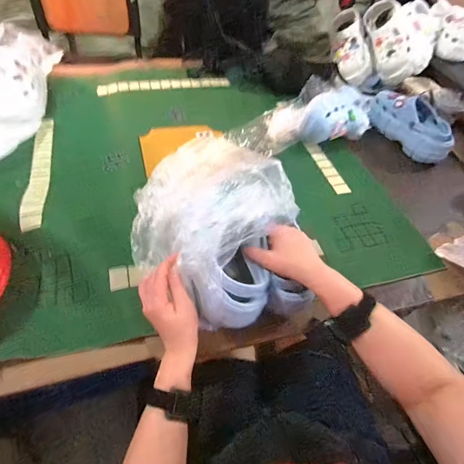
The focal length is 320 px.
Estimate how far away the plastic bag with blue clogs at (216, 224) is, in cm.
51.6
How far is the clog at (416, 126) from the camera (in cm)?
91.7
